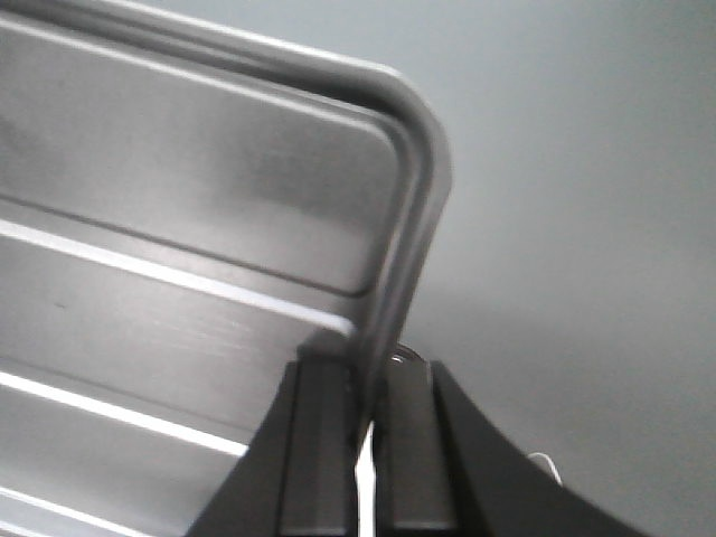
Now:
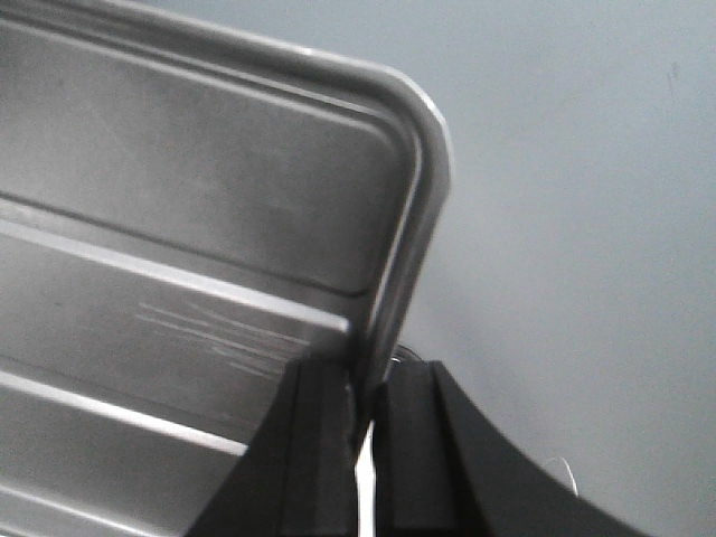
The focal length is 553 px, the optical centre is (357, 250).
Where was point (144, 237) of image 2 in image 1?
[147, 238]
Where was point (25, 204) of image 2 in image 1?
[27, 204]
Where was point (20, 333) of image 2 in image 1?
[22, 334]
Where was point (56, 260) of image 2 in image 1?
[58, 260]
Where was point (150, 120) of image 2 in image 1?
[153, 120]
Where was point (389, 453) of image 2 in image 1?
on the gripper
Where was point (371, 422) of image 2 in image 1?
on the gripper
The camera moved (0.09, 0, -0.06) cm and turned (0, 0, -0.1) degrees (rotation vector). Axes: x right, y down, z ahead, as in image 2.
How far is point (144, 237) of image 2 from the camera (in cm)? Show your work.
Match in image 1: (147, 238)
Lens distortion: small
Without the rotation = (147, 238) rotated by (0, 0, 0.1) degrees = (147, 238)
Shift in x = 147 - 144 = 3 px, too small to triangulate
Depth by eye ≈ 12.5 cm
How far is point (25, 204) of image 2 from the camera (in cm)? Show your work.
Match in image 1: (27, 204)
Lens distortion: small
Without the rotation = (27, 204) rotated by (0, 0, 0.1) degrees = (27, 203)
Shift in x = 27 - 25 = 2 px, too small to triangulate
Depth by eye ≈ 12.4 cm
